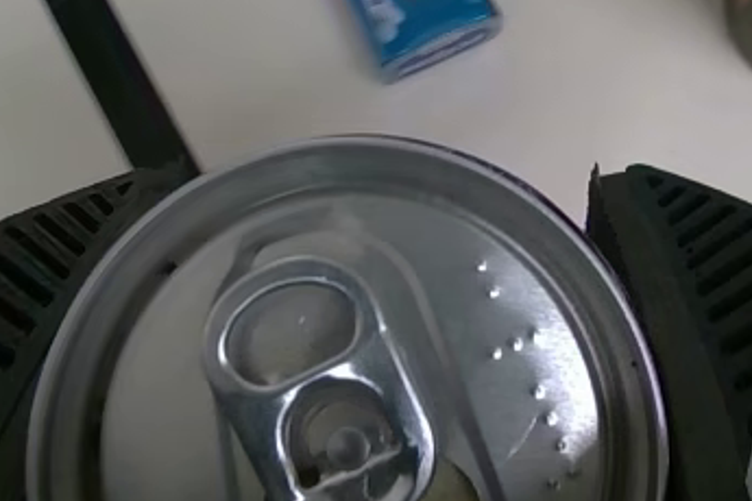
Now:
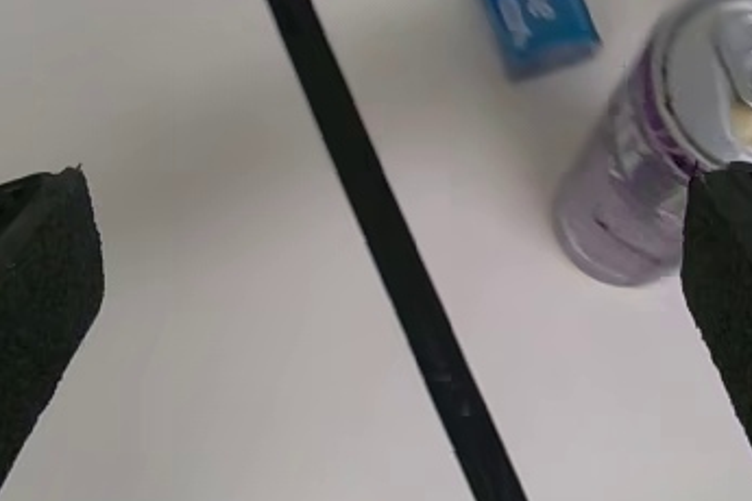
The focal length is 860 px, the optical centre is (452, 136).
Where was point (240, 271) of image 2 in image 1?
hidden
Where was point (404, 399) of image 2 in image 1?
out of view
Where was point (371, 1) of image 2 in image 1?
out of view
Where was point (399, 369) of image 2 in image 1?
hidden
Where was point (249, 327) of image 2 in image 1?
hidden
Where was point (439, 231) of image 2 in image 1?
hidden
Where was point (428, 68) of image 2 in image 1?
[277, 78]
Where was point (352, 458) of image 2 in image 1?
out of view
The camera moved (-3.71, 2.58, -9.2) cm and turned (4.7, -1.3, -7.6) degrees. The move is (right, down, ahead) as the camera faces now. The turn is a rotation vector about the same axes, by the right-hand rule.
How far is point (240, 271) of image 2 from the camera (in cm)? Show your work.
Same point in image 1: hidden, so can't triangulate
Depth by eye ~ 33.5 cm
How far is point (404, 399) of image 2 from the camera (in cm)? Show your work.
Same point in image 1: out of view, so can't triangulate
Depth by eye ~ 32.3 cm
